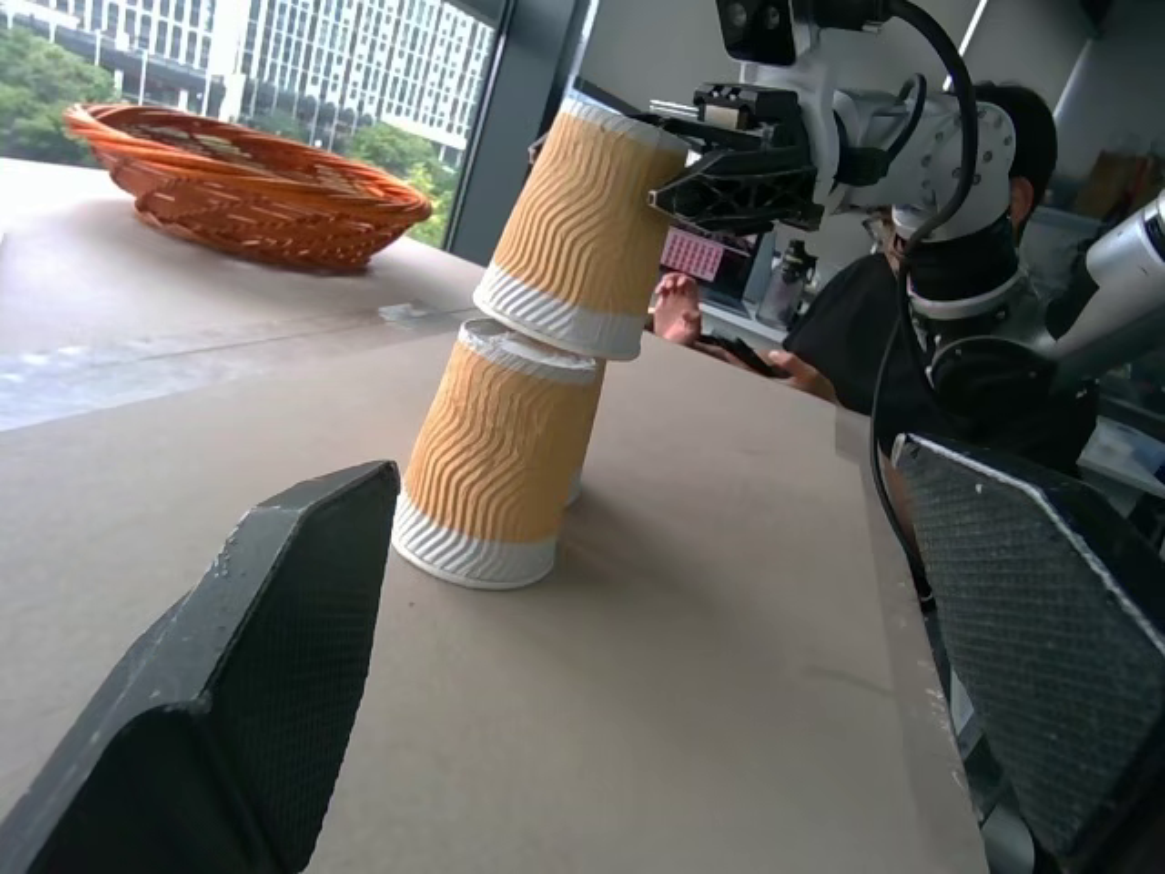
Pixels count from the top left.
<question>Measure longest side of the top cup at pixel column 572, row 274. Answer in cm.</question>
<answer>8.4 cm</answer>
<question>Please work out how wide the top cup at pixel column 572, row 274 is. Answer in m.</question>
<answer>0.057 m</answer>
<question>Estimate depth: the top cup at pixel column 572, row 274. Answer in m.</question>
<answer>0.259 m</answer>
